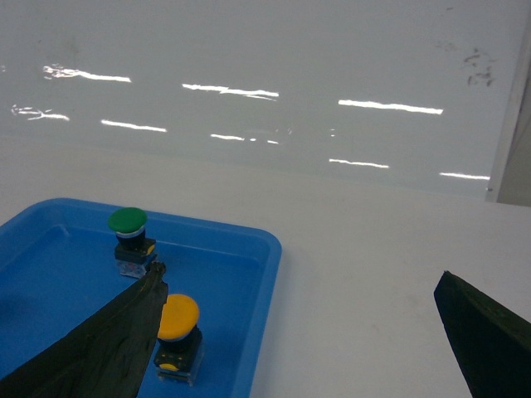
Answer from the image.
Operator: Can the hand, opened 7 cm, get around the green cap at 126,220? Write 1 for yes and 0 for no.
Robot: 1
